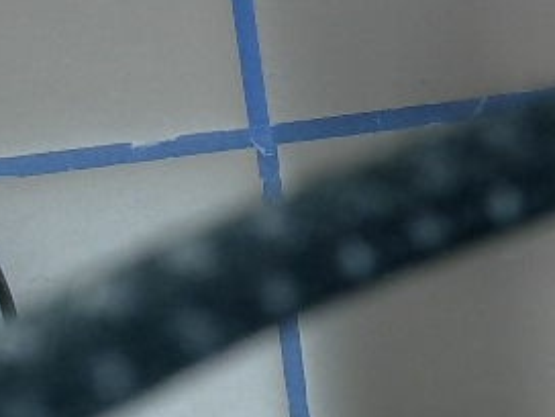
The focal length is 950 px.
depth to the spot at pixel <527, 189>: 18.3cm
real distance the spot at pixel <460, 35> to the spot at pixel <229, 129>: 11.7cm
the spot at pixel <460, 35> camera depth: 45.4cm
farther item, the spot at pixel <256, 23> vs the spot at pixel <390, 264>: The spot at pixel <256, 23>
the spot at pixel <317, 86> distance from lens: 45.7cm
the spot at pixel <229, 129> depth (from camera): 45.9cm
the spot at pixel <317, 86> to the spot at pixel <527, 189> dist: 28.1cm
